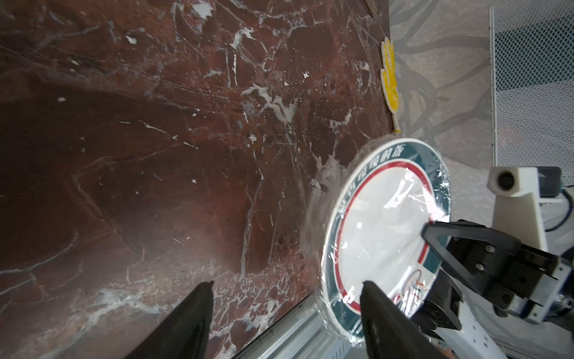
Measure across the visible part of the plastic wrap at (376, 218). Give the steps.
Actual span: about 16.7 cm
Edge pixels: (350, 342), (394, 137)
Span in the image = sqrt((394 - 350)^2 + (342 - 137)^2) = 210 px
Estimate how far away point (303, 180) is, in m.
0.302
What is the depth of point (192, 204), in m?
0.188
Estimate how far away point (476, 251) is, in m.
0.220
